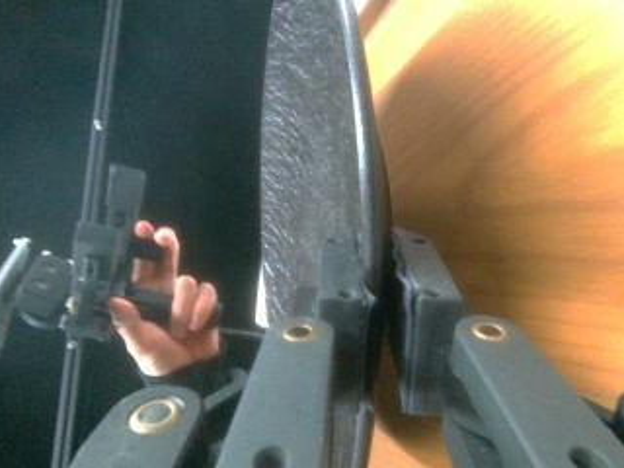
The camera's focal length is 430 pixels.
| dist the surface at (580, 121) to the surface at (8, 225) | 156.5cm |
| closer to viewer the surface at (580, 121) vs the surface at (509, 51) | The surface at (580, 121) |
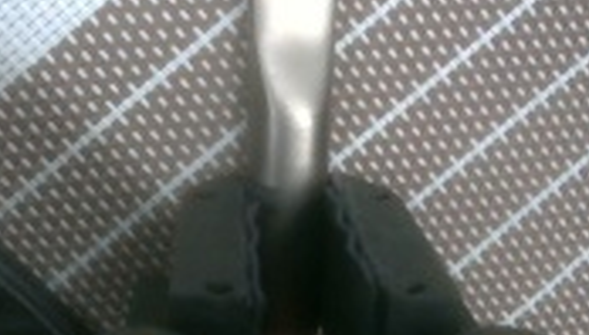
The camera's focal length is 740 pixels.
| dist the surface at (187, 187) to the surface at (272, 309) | 2.2cm |
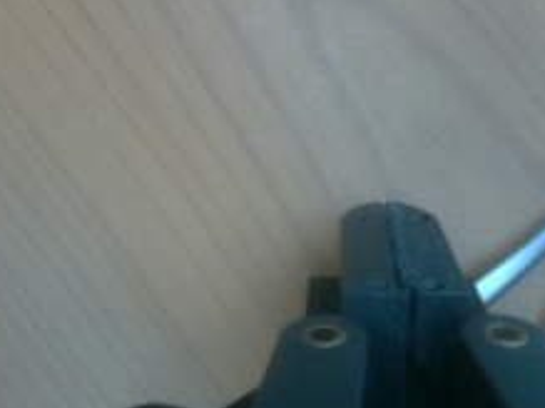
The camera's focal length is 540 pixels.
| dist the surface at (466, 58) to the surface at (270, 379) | 9.2cm |
